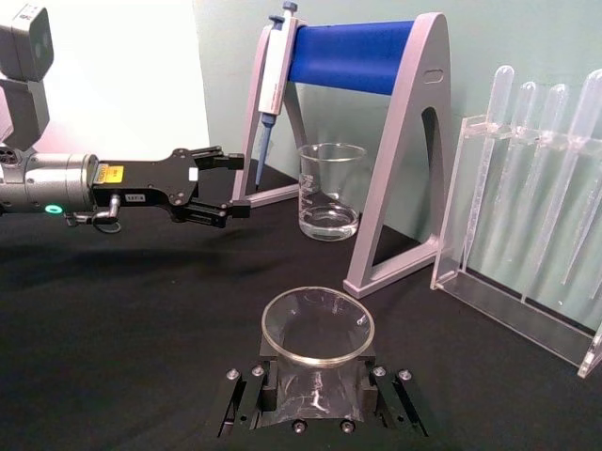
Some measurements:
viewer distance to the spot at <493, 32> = 36.5 cm.
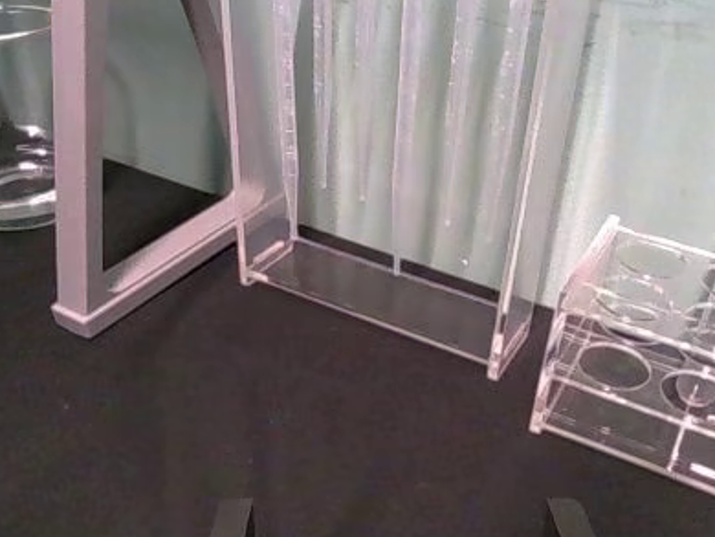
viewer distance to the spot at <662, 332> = 34.1 cm.
